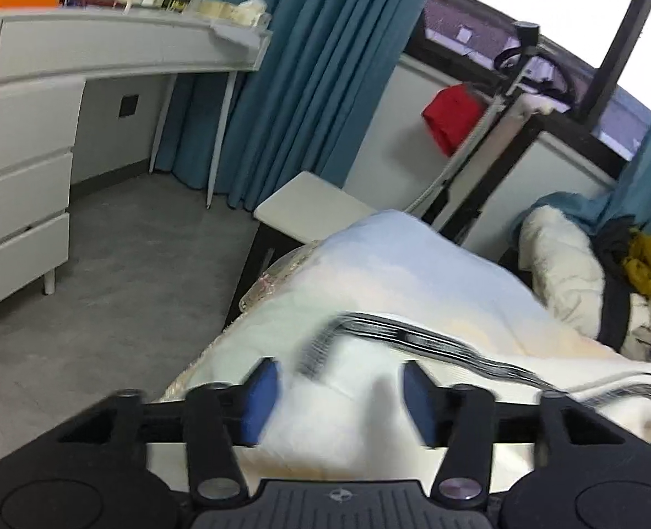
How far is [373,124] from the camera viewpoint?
1.675 m

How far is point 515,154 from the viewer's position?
80.5 centimetres

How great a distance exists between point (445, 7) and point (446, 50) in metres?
0.253

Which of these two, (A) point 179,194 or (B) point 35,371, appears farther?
(A) point 179,194

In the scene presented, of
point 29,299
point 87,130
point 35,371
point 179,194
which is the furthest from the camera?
point 179,194

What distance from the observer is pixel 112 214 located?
4.984 ft

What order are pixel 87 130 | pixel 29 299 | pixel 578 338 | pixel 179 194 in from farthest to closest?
pixel 179 194 → pixel 87 130 → pixel 29 299 → pixel 578 338

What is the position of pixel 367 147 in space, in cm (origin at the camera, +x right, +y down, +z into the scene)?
(17.7, -50.8, 172.2)

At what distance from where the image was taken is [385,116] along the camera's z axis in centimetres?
164.3

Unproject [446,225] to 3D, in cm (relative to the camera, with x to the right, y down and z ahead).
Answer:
(28.2, -9.2, 92.4)

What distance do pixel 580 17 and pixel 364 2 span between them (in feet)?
3.146

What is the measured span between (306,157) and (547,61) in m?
1.041

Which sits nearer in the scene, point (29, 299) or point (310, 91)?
point (29, 299)

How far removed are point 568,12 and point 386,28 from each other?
837 millimetres

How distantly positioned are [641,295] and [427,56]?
1226 mm

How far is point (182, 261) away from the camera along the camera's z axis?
1.466 meters

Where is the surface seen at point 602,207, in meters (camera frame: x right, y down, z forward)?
(1.049, -0.224, 1.294)

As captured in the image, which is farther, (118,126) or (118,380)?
(118,126)

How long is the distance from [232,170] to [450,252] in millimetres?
1460

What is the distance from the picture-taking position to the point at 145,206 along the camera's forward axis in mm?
1654

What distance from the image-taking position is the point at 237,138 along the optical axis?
176.7cm

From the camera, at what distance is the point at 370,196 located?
5.866 feet

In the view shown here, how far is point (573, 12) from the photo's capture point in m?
1.291
